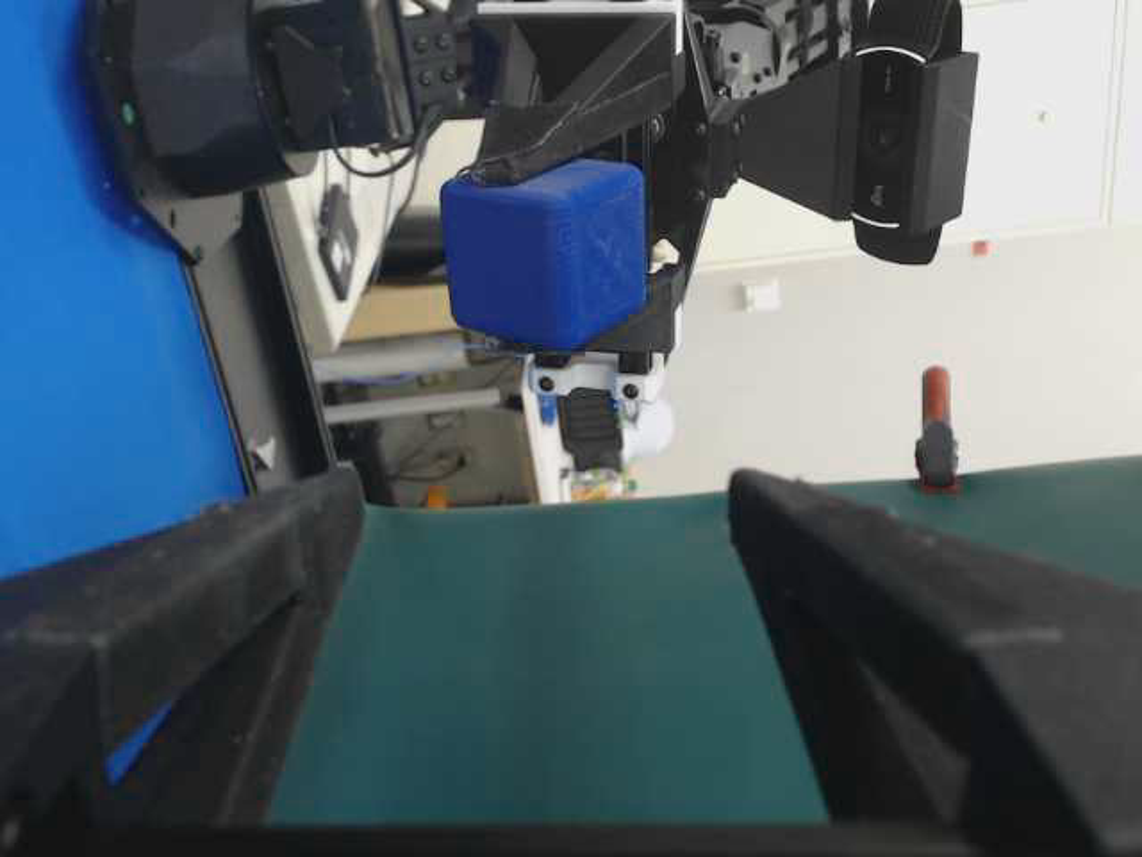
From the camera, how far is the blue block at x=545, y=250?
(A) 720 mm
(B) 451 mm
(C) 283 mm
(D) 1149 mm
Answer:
C
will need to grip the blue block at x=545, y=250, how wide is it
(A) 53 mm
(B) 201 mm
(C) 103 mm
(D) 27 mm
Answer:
A
